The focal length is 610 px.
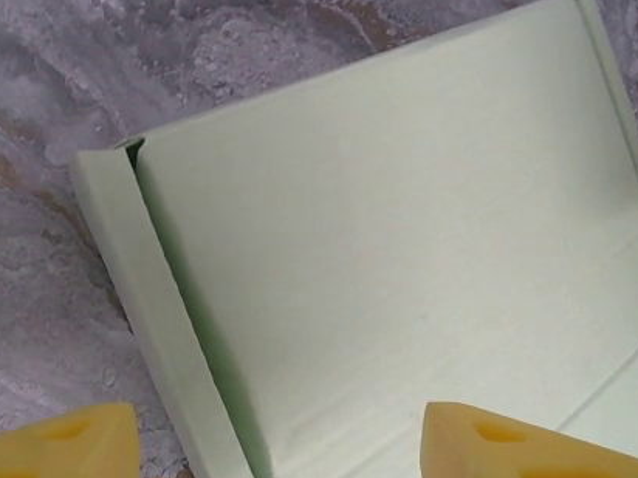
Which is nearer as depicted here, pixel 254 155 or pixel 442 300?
pixel 254 155

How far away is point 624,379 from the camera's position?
182 millimetres

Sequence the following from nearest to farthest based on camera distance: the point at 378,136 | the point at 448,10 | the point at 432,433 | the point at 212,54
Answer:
1. the point at 432,433
2. the point at 378,136
3. the point at 212,54
4. the point at 448,10

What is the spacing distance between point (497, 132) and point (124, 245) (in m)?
0.100

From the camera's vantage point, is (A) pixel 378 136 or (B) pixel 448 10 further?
(B) pixel 448 10

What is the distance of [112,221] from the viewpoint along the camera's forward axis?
10.2 centimetres

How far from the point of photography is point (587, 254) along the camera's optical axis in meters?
0.176

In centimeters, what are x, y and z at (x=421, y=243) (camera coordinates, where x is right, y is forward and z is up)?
(2.3, 14.1, -0.1)

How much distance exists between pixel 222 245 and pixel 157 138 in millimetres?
23

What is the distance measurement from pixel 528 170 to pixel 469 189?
0.023 m

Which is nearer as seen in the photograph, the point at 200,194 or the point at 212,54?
the point at 200,194

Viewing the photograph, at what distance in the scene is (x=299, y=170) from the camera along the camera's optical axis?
0.404 feet

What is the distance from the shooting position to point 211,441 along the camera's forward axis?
0.361 feet

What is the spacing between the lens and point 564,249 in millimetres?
170

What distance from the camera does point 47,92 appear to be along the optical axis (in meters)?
0.135

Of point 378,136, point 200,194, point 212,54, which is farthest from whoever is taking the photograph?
point 212,54

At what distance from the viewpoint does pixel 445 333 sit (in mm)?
143

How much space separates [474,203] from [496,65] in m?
0.038

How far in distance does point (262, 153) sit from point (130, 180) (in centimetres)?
2.7

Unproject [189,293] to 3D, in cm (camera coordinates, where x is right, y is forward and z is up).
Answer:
(-2.3, 10.9, -1.0)

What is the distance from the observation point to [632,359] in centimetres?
18.5

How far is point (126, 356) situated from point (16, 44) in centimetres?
7.7

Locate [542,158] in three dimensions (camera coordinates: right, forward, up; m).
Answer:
(0.060, 0.167, 0.022)
